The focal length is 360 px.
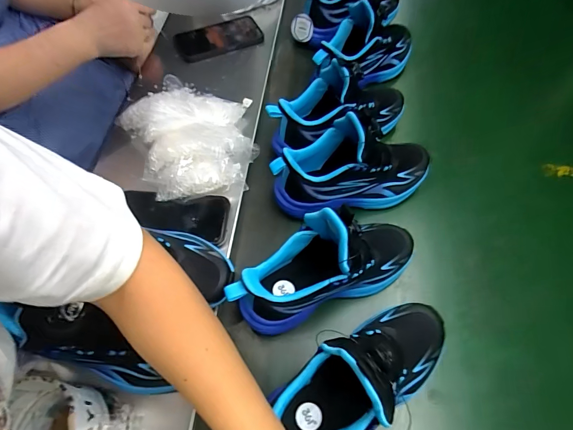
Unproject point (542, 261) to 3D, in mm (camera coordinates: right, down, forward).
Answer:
(370, 68, 522)

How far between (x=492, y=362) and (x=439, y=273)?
12.4 cm

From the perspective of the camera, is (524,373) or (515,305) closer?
(524,373)

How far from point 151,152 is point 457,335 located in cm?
48.8

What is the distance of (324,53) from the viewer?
1.913 ft

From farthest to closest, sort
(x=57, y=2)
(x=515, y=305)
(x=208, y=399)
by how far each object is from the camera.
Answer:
(x=57, y=2) > (x=515, y=305) > (x=208, y=399)

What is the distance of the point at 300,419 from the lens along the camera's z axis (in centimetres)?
38.8

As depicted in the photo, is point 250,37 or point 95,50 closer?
point 95,50

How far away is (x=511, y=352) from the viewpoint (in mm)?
455

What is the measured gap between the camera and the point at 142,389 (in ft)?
1.294

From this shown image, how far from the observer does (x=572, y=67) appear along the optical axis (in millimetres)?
993

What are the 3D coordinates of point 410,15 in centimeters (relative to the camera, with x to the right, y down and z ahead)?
(36.9, -59.6, 107.6)

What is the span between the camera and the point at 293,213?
53.1cm

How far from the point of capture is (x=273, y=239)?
532 millimetres

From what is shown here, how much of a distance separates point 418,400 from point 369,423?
130 mm

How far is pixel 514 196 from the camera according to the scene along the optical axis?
55.8 cm

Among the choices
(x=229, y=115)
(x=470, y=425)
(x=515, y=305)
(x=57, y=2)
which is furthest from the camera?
(x=57, y=2)

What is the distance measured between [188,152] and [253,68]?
0.917 ft

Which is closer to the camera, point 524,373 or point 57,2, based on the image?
point 524,373

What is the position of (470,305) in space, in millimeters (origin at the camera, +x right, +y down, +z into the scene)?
(249, 122, 489)

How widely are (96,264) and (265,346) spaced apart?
0.274 metres

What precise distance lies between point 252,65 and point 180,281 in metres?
0.549

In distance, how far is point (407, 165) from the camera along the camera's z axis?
1.774ft
